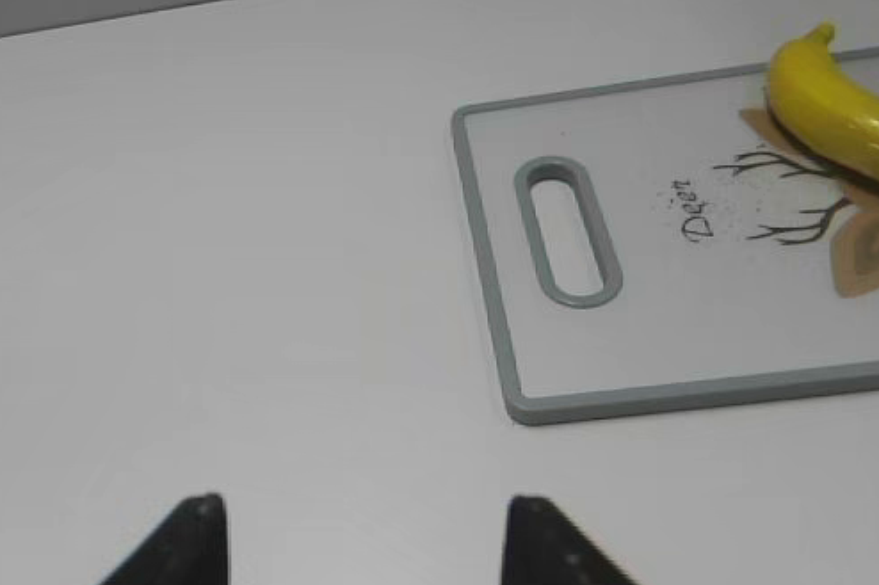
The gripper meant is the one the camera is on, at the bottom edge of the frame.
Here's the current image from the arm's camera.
Does the end effector need a leftward or rightward shift to align with the banana at pixel (863, 132)? Tell me briefly.
Right, that's it.
Forward distance along the approach axis, fingertips to the banana at pixel (863, 132)? Tell me briefly.
32.8 centimetres ahead.
wrist view, fingers at the banana at pixel (863, 132), up or down? Answer in a sentence.
Camera frame says up.
